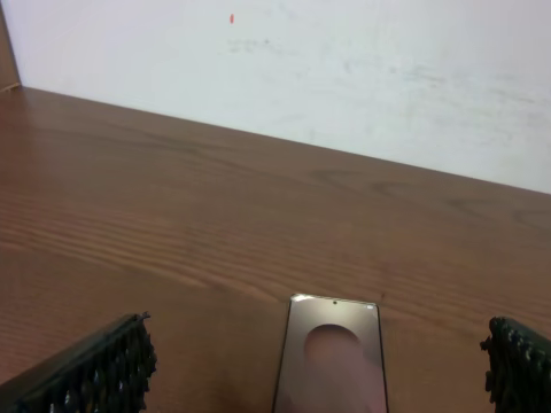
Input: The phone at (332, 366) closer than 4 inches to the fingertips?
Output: No.
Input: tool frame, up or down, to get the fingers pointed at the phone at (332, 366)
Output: Down.
